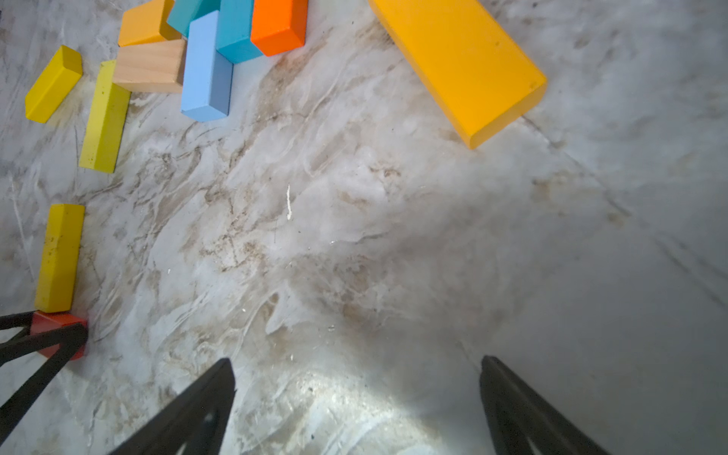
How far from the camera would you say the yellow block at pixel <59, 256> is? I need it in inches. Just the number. 8.8
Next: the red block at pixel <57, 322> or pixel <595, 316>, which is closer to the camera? pixel <595, 316>
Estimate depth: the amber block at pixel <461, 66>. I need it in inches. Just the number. 3.9
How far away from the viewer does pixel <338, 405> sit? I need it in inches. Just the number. 4.8
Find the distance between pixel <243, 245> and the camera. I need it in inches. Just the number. 6.1
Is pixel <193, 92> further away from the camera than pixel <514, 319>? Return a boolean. True
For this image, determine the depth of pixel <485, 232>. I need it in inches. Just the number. 4.0
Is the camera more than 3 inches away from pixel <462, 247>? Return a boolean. True
